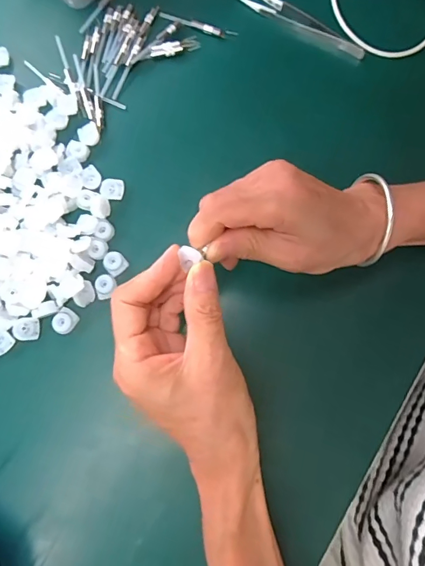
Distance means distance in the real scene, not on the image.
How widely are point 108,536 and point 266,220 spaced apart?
0.24 metres

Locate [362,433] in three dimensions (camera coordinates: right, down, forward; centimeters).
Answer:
(10.6, 10.5, 32.8)

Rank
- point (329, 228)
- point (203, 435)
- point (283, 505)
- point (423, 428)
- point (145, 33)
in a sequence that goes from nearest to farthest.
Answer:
point (203, 435), point (329, 228), point (283, 505), point (423, 428), point (145, 33)

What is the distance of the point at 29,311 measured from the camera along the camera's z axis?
31.9 centimetres

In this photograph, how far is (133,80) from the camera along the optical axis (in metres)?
0.36

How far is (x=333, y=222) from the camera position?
0.851 feet

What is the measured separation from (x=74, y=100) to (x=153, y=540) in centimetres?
34.4

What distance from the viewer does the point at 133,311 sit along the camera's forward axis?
243mm

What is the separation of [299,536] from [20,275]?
26.2 centimetres

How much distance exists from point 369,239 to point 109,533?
26.2 centimetres

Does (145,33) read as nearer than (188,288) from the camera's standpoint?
No

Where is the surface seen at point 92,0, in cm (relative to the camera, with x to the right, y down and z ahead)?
(-11.2, -26.4, 37.5)

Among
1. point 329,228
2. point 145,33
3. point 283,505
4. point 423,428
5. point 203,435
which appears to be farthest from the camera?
point 145,33

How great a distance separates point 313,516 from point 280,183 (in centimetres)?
22.1

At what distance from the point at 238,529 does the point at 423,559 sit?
104 millimetres

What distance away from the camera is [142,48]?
363 mm

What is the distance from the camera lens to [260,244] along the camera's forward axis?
26.5 centimetres

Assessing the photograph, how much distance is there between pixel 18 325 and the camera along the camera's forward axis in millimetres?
319

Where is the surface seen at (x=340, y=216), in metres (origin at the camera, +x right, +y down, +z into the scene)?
(0.076, -0.041, 0.263)

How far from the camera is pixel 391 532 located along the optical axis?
329 millimetres

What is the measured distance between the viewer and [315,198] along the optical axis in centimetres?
25.0

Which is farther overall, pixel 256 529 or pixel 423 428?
pixel 423 428

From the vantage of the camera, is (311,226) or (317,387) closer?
(311,226)
